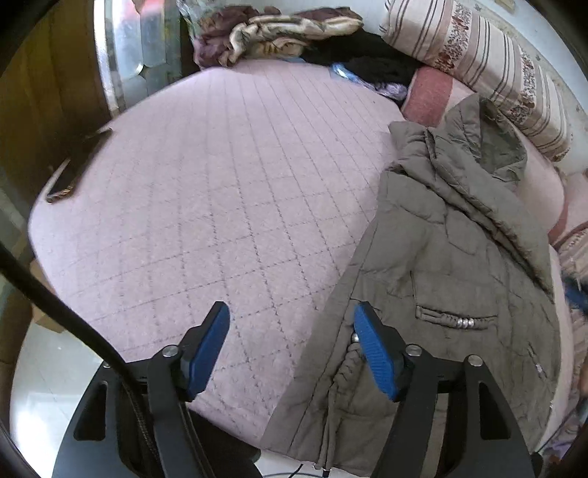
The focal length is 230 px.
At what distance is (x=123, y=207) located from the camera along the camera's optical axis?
0.222 metres

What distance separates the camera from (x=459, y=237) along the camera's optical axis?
24.5cm

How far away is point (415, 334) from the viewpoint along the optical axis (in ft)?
0.550

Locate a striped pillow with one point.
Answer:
[477,62]

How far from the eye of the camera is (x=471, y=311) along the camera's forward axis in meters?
0.185

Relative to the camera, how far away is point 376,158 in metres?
0.345

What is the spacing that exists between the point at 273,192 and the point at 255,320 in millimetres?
149

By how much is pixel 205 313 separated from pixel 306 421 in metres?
0.122

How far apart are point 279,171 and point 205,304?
18.9 cm

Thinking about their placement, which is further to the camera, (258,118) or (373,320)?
(258,118)

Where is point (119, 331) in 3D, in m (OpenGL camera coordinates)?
(-0.164, -0.081, -0.156)

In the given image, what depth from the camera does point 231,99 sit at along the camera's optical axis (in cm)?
38.0

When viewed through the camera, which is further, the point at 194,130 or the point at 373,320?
the point at 194,130

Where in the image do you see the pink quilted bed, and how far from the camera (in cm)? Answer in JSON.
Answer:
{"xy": [220, 205], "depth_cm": 24.2}

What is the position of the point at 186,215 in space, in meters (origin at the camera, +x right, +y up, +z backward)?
(-0.118, 0.034, -0.229)

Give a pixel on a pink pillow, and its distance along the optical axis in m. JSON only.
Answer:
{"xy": [434, 92], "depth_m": 0.451}

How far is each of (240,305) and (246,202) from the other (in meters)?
0.118

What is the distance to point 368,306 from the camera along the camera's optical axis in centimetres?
10.6

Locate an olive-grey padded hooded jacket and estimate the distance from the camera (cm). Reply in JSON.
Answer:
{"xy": [441, 279], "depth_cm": 20.3}

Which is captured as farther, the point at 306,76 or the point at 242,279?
the point at 306,76

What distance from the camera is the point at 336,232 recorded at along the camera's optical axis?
248 mm
